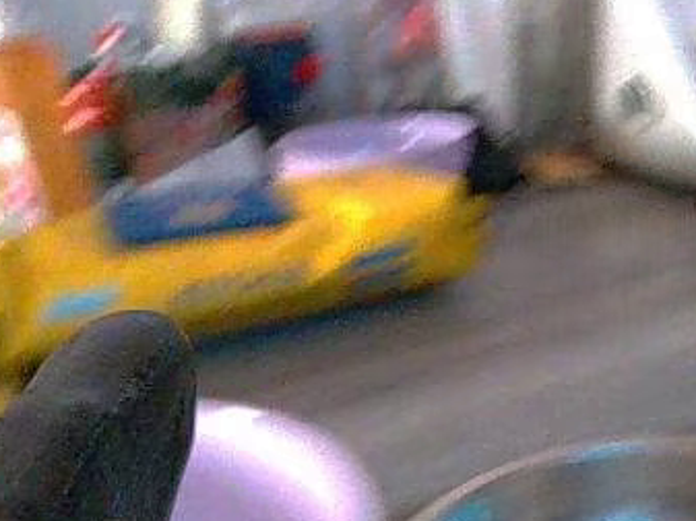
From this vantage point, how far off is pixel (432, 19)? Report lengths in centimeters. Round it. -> 66 centimeters
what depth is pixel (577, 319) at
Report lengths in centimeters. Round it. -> 37 centimeters
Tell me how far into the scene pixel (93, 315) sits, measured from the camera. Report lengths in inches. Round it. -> 15 inches
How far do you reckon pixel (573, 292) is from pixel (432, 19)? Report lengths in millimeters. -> 331 millimeters
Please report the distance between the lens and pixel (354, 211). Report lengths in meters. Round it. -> 0.42 meters
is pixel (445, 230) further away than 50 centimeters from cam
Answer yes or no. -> no
